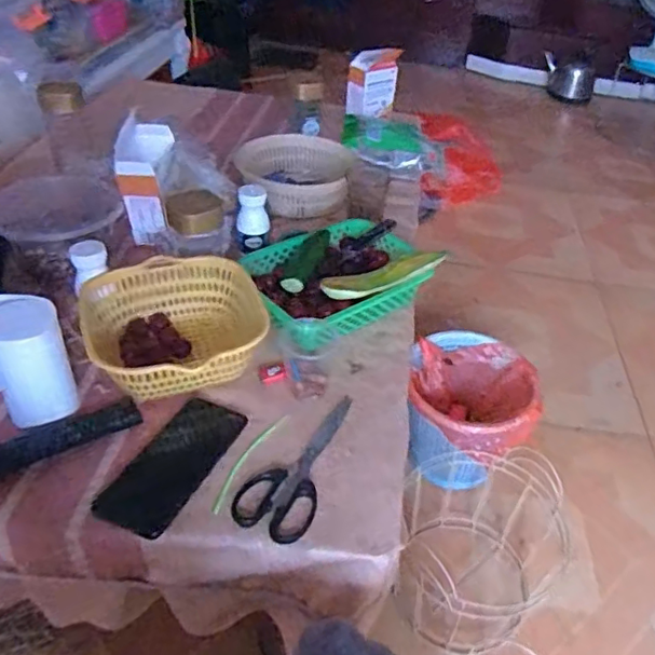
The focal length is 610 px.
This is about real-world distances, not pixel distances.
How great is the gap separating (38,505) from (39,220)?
0.430m

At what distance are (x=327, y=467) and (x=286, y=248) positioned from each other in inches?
13.32

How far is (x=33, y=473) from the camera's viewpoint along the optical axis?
0.647 meters

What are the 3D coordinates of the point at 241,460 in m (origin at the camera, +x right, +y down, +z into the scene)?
(-0.087, 0.138, 0.665)

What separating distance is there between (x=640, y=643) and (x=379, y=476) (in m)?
0.646

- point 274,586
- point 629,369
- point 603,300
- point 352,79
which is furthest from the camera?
point 603,300

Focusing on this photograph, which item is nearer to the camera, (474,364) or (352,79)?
(474,364)

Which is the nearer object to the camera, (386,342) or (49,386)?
(49,386)

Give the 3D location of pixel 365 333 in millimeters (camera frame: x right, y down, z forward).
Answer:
(54, 8, 834)

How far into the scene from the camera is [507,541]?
3.537 feet

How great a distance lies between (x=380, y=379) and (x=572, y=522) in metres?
0.630

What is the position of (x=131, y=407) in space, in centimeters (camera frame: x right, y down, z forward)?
(-20.9, 8.5, 70.3)

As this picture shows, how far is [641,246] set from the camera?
198.0 centimetres

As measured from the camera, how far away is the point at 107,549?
0.624 meters

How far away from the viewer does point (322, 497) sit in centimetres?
66.2

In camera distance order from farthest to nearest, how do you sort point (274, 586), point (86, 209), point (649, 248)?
point (649, 248) → point (86, 209) → point (274, 586)

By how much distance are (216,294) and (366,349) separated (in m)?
0.209

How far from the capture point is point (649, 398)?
137.1 cm

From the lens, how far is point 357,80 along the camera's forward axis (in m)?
1.283

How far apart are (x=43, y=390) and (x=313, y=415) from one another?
281 millimetres

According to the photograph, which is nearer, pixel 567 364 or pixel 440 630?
pixel 440 630

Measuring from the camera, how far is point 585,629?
983 millimetres

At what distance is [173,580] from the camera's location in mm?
650
